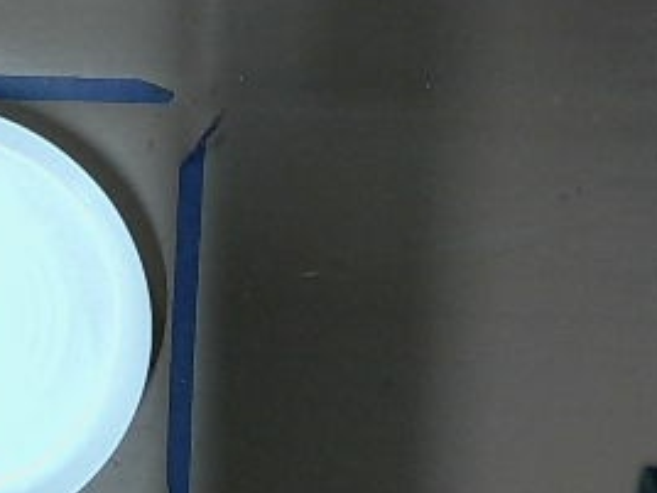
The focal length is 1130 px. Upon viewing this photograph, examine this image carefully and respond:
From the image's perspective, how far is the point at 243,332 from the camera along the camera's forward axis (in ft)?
1.556

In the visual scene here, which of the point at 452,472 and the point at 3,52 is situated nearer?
the point at 3,52

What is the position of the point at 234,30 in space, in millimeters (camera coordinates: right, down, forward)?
(-37, -86, 446)

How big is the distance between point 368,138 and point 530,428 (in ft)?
0.459

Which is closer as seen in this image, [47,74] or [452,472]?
[47,74]

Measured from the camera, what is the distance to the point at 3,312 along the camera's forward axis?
0.454 meters

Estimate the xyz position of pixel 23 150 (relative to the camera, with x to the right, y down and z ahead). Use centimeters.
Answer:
(-12.0, -3.7, 43.7)

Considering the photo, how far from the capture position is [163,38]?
0.443 metres

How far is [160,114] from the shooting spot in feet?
1.476

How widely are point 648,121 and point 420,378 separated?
139 mm

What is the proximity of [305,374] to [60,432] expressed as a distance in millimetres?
104

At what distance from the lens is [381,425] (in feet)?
1.608

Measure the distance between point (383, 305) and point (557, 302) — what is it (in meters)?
0.071

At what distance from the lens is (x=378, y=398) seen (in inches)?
19.18

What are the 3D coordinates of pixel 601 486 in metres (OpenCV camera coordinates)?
(0.112, 0.099, 0.507)

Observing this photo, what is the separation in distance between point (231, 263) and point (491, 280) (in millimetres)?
106

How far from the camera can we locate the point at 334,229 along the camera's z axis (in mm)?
469

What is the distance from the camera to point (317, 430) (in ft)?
1.599

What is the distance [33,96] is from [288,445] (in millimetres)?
180

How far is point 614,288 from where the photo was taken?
1.601 ft
